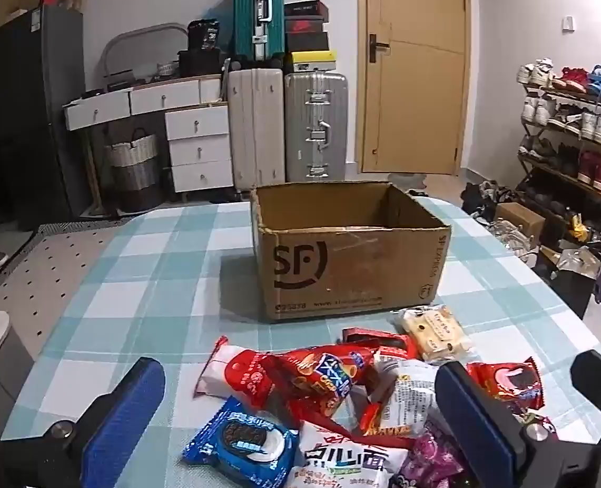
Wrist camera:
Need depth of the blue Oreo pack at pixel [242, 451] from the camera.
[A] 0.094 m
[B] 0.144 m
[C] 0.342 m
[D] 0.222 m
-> [D]
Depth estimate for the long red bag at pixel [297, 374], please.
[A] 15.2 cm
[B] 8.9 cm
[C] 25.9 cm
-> [C]
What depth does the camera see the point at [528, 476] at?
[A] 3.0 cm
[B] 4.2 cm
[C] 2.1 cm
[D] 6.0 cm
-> [B]
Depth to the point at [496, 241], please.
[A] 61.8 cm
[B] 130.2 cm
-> [A]
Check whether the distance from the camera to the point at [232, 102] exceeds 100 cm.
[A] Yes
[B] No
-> [A]
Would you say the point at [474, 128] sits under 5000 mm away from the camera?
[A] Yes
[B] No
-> [A]
